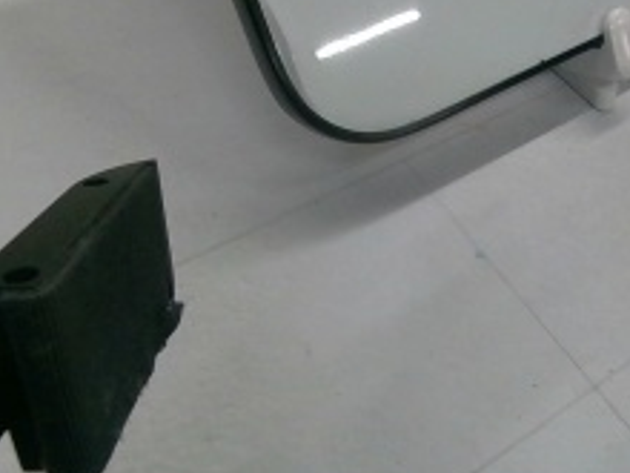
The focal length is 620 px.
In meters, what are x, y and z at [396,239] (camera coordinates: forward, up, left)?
(0.191, -0.001, -0.026)

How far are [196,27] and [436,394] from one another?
16.7cm

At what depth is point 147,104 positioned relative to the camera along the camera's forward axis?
22.5 centimetres

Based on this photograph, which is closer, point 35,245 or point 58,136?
point 35,245

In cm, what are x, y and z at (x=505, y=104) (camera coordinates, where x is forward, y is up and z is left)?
(22.2, 4.8, -6.9)

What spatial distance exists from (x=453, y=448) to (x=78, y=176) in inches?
5.63

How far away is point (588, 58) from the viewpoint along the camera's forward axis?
0.21 metres

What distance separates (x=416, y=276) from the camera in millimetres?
183

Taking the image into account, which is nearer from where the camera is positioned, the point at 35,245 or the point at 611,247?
the point at 35,245

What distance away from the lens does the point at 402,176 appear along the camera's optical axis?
20.5cm

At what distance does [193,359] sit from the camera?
171mm

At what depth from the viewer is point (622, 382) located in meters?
0.16

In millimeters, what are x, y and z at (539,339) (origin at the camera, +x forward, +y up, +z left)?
(171, -29, -64)

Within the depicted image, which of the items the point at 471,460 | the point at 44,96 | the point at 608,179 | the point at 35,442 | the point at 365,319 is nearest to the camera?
the point at 35,442

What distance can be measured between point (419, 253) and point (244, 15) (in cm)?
8.3

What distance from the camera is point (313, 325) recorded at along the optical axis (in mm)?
175

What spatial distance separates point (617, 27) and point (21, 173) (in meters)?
0.20

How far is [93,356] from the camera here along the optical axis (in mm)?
80

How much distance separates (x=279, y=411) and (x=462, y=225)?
0.08 meters

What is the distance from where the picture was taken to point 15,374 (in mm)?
75

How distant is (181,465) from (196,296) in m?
0.05

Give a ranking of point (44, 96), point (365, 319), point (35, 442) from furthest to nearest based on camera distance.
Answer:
point (44, 96) > point (365, 319) > point (35, 442)

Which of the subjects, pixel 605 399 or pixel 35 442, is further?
pixel 605 399
